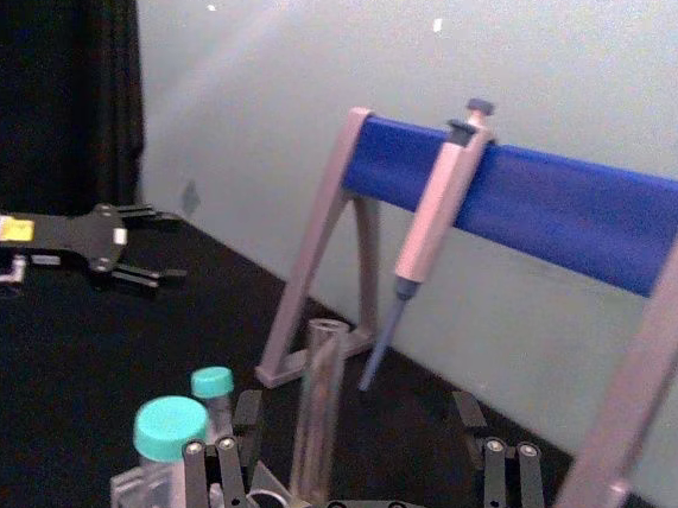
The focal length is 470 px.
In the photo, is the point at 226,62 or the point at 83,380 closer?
the point at 83,380

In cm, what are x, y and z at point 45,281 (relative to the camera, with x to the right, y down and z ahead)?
(-37.9, 3.6, 59.6)

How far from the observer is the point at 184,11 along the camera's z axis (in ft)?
2.602

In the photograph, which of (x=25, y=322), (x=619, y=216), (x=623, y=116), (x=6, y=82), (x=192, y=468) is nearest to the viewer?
(x=192, y=468)

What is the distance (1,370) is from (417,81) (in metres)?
0.499

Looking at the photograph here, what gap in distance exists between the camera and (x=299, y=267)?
0.451 metres

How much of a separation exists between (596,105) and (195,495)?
0.408m

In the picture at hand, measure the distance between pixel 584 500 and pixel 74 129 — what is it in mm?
1009

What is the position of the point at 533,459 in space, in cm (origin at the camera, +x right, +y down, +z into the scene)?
(5.5, 5.8, 13.0)

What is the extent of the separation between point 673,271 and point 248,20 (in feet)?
2.085

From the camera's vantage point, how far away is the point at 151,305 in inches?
22.85

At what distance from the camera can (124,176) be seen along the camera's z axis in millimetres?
983

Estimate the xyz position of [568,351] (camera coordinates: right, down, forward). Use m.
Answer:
(0.211, 0.090, 0.428)

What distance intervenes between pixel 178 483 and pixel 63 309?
1.308 feet

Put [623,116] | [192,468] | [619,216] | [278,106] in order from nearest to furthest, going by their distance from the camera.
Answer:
1. [192,468]
2. [619,216]
3. [623,116]
4. [278,106]

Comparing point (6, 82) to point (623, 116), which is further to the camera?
point (6, 82)

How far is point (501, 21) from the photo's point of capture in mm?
428

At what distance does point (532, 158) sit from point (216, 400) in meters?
0.257

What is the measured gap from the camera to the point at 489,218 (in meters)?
0.334

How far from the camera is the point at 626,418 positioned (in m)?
0.263

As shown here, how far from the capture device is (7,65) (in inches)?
32.05

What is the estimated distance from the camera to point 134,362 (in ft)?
1.533

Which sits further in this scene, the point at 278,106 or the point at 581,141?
the point at 278,106
